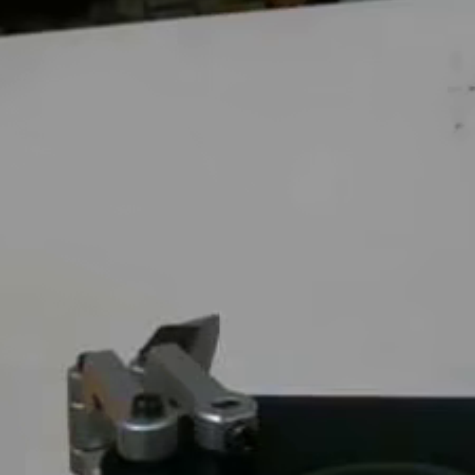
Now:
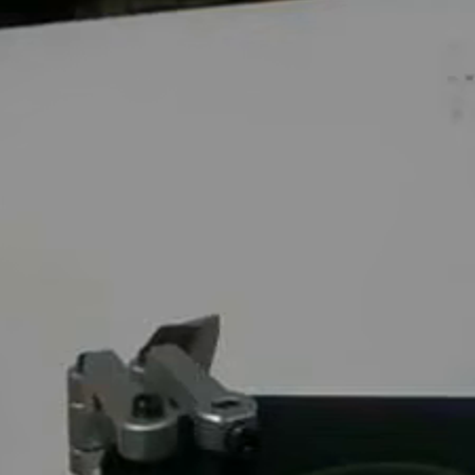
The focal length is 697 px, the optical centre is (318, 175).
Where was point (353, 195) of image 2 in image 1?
[357, 205]
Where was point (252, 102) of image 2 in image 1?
[260, 110]
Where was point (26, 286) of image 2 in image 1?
[39, 291]
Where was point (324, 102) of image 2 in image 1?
[330, 111]
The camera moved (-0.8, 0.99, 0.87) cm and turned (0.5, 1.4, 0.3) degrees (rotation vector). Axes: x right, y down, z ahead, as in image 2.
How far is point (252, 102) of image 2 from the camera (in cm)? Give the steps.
Match in image 1: (260, 110)
Lens distortion: small
Without the rotation = (260, 110) rotated by (-0.5, -1.4, -0.3) degrees = (243, 116)
Disparity in y = 116 - 102 = 14 px
Pixels from centre = 116 - 175 = -59 px
Depth = (focal length * move down - pixels from centre * move ahead) / disparity = (697 * 0.99 - (-59) * 0.87) / 14 = (690.03 - (-51.33)) / 14 = 741.36 / 14 = 53.0 cm
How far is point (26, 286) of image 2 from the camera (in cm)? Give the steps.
Match in image 1: (39, 291)
Lens distortion: small
Without the rotation = (39, 291) rotated by (-0.5, -1.4, -0.3) degrees = (19, 300)
Disparity in y = 300 - 286 = 14 px
Pixels from centre = 300 - 175 = 125 px
Depth = (focal length * move down - pixels from centre * move ahead) / disparity = (697 * 0.99 - 125 * 0.87) / 14 = (690.03 - 108.75) / 14 = 581.28 / 14 = 41.5 cm
